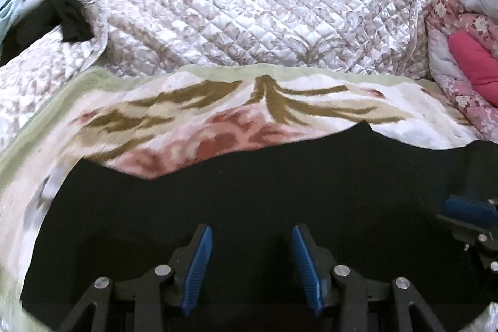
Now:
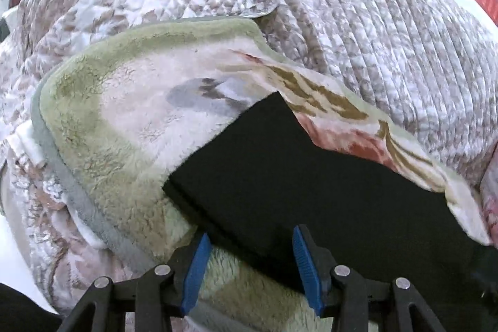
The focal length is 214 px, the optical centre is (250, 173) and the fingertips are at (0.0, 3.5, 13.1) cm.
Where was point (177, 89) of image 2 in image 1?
[28, 208]
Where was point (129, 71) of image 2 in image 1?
out of view
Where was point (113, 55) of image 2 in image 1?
out of view
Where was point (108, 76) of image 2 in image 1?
out of view
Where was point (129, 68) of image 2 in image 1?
out of view
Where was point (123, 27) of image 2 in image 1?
out of view
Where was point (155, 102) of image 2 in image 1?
[18, 232]
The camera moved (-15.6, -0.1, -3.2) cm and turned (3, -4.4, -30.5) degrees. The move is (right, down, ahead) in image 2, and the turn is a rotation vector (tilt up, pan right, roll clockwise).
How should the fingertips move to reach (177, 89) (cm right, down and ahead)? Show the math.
In image 1: (28, 208)
Lens distortion: too large to triangulate
Depth by eye ~ 18.7 cm
Right of the camera ~ -7.1 cm
Down from the camera ~ -8.1 cm
From the fingertips = (right, down, depth) - fingertips = (-7.1, -8.1, 18.7) - (0.0, 3.5, 13.1) = (-7.1, -11.6, 5.6) cm
Would the fingertips close on that exact spot? no
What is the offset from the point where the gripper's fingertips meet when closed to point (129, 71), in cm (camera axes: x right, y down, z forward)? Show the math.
In image 1: out of view, so can't triangulate
Depth by eye ~ 15.8 cm
Right of the camera ~ -11.3 cm
Down from the camera ~ -9.5 cm
From the fingertips = (right, down, depth) - fingertips = (-11.3, -9.5, 15.8) - (0.0, 3.5, 13.1) = (-11.3, -13.0, 2.7) cm
Would the fingertips close on that exact spot? no
